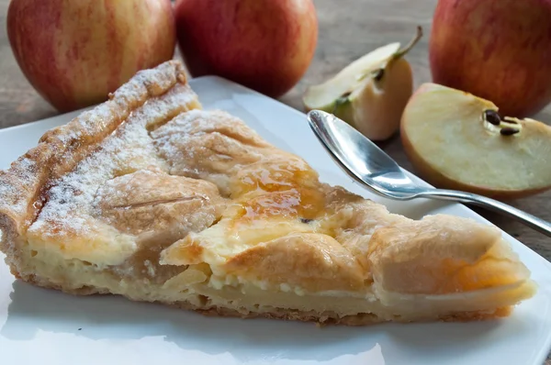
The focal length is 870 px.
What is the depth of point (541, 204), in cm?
39.5
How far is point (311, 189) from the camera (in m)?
0.355
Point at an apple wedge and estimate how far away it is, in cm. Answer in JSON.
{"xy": [368, 91], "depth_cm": 42.5}
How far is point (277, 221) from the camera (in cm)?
33.8
